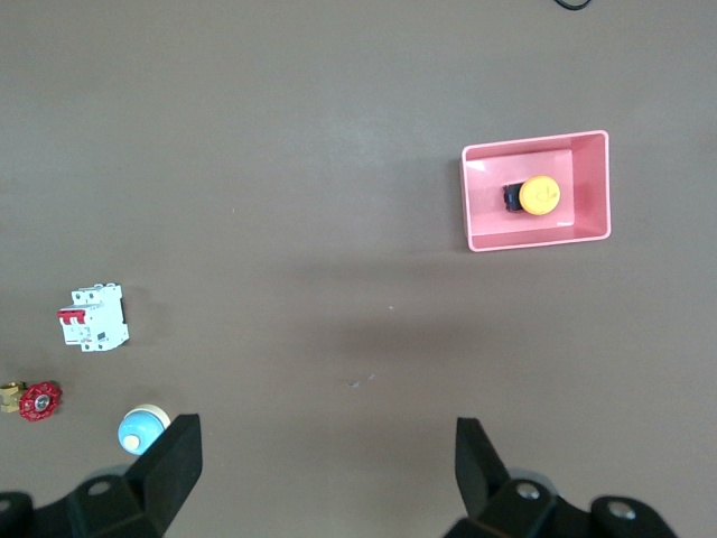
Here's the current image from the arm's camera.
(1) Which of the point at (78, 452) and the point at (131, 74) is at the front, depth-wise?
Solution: Going with the point at (131, 74).
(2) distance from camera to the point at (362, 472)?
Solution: Close to 58.6 cm.
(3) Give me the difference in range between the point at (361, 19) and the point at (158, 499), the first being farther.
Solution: Around 37.4 cm, I think.
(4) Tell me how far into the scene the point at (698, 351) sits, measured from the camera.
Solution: Looks like 52.7 cm.
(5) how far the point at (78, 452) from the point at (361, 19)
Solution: Close to 68.8 cm.
